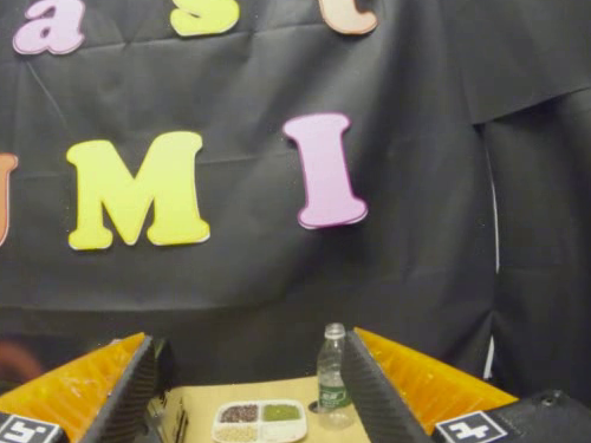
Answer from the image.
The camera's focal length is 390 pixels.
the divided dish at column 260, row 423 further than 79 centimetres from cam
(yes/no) No
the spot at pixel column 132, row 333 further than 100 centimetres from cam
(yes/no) No
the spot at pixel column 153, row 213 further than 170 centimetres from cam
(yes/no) No
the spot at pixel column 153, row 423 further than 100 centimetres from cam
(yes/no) No
